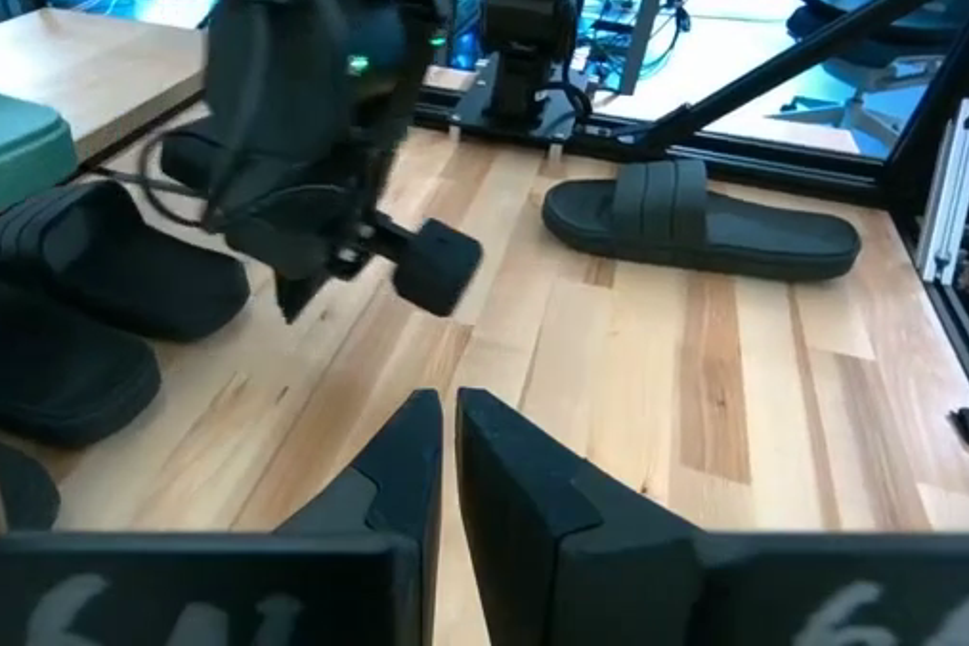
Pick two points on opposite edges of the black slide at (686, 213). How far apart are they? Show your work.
True size ≈ 24.7 cm
Endpoints: (546, 195), (857, 236)
Size in the image = √((857 − 546)² + (236 − 195)²) = 314 px
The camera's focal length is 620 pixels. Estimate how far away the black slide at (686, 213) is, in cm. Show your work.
Depth = focal length × true size ÷ size in the image = 620 × 24.7 ÷ 314 = 48.8 cm
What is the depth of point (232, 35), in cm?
22.7
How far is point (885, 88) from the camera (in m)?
2.388
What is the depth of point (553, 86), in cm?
64.8
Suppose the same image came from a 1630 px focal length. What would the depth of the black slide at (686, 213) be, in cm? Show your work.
Depth = focal length × true size ÷ size in the image = 1630 × 24.7 ÷ 314 = 128.2 cm
